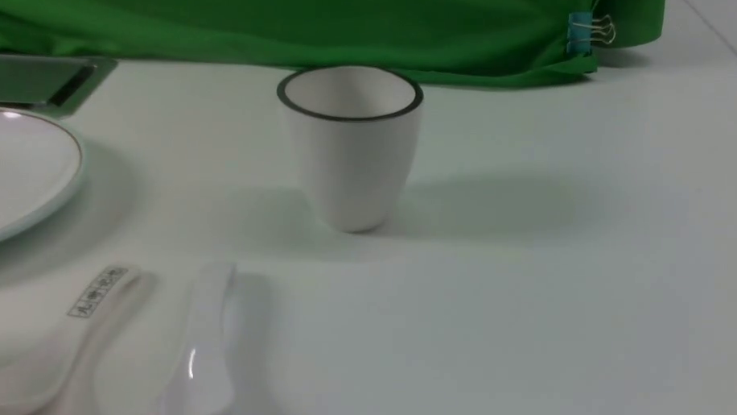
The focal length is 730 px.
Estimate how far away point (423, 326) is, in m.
0.36
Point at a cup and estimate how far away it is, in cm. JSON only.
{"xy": [364, 136], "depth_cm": 37.2}
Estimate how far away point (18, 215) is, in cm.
39.1
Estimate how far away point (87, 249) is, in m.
0.39
